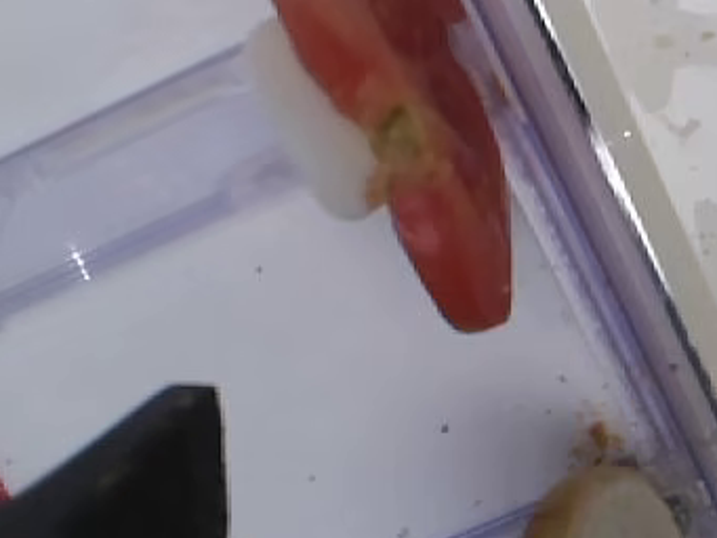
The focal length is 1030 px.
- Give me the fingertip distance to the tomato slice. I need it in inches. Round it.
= 4
